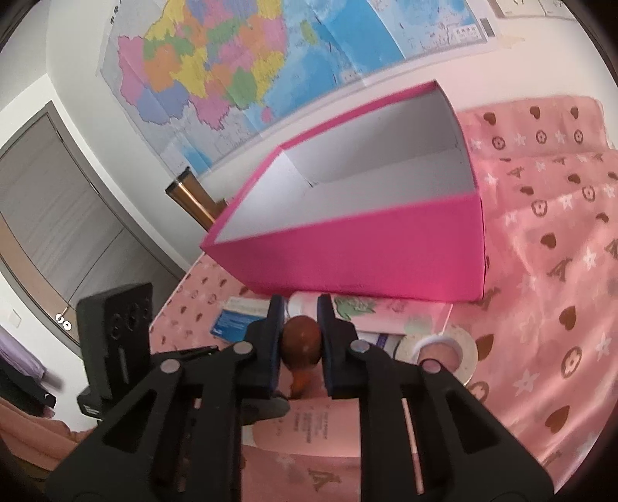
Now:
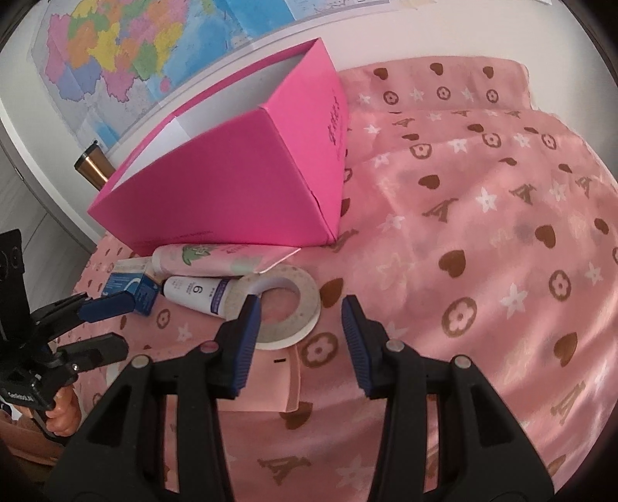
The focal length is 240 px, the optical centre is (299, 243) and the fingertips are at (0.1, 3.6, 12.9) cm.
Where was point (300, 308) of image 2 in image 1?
[464, 363]
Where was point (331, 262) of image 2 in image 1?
[483, 320]
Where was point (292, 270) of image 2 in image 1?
[452, 328]
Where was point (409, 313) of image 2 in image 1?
[539, 362]
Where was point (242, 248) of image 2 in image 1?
[406, 306]
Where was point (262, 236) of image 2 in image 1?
[416, 292]
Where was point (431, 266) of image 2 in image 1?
[555, 322]
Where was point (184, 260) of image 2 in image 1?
[339, 314]
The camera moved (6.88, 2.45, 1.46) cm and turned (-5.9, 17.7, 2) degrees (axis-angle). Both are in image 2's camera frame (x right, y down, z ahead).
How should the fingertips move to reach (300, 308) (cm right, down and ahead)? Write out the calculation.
Same point in image 1: (464, 363)
Lens distortion: too large to triangulate
Depth by eye: about 13.5 cm
Right of the camera: about 0.0 cm
Down from the camera: about 3.8 cm
Offset = (right, down, depth) - fingertips = (0.0, 3.8, 13.5) - (0.1, 3.6, 12.9) = (-0.1, 0.2, 0.6) cm
Between the fingers? maybe
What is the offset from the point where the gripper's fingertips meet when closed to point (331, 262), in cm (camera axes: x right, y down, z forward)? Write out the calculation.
Same point in image 1: (483, 320)
Lens distortion: too large to triangulate
Depth by eye: about 15.8 cm
Right of the camera = (x - centre x) * depth / focal length = (331 - 299) * 15.8 / 240 = 2.1 cm
Down from the camera = (y - centre y) * depth / focal length = (262 - 243) * 15.8 / 240 = 1.3 cm
Offset = (right, down, depth) - fingertips = (2.1, 1.3, 15.8) - (0.1, 3.6, 12.9) = (2.0, -2.3, 2.9) cm
Between the fingers? no
